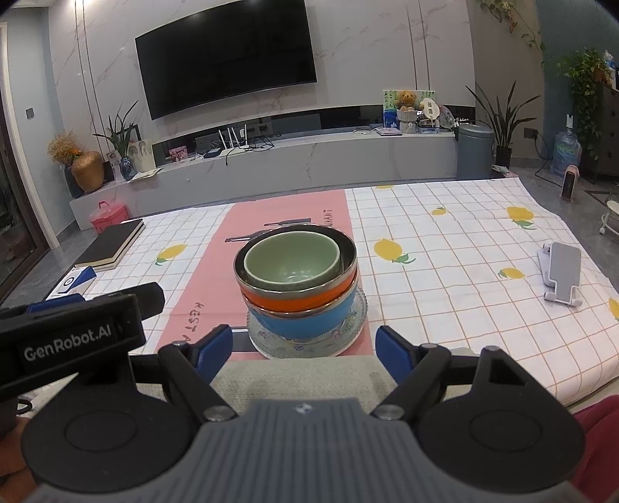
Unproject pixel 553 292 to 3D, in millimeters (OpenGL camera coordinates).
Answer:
(369, -47, -314)

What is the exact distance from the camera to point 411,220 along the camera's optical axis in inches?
21.29

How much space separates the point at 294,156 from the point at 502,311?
1.600 meters

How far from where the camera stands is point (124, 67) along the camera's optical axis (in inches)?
58.98

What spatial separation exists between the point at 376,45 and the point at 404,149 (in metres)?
0.742

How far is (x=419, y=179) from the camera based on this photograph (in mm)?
1753

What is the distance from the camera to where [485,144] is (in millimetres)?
1356

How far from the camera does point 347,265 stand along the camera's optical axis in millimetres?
268

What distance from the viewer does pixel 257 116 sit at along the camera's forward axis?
1799mm

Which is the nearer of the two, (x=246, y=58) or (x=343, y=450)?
(x=343, y=450)

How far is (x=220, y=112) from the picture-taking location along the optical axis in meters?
1.772

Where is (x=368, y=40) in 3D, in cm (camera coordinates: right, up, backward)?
(40.4, 142.5, -144.7)

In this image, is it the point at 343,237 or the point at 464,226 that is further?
the point at 464,226

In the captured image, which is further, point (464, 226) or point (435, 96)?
point (435, 96)

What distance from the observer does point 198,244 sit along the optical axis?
58.2 cm

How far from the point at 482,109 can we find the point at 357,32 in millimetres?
1040

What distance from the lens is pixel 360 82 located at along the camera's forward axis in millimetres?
1630

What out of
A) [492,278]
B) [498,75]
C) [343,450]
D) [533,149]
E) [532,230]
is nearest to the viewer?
[343,450]

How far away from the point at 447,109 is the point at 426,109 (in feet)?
0.671

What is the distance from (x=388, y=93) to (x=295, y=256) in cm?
183.5

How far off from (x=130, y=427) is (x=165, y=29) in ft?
7.325

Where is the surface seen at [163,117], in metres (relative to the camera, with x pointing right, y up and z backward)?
(-1.050, 1.057, -1.765)

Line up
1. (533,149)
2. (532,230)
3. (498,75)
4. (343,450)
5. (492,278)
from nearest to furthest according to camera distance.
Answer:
1. (343,450)
2. (492,278)
3. (532,230)
4. (498,75)
5. (533,149)
